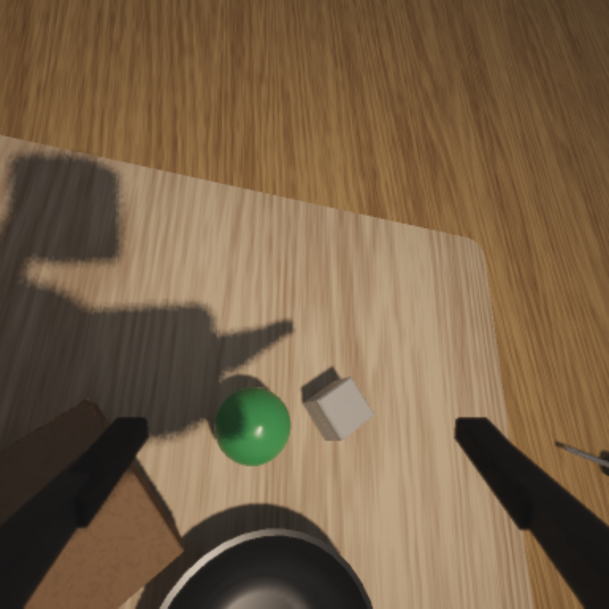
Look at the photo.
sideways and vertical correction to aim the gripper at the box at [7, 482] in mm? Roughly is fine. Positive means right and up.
-125, -52
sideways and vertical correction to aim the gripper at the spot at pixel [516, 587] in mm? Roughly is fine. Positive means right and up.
146, -183
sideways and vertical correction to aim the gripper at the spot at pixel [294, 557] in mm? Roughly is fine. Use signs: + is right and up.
-2, -123
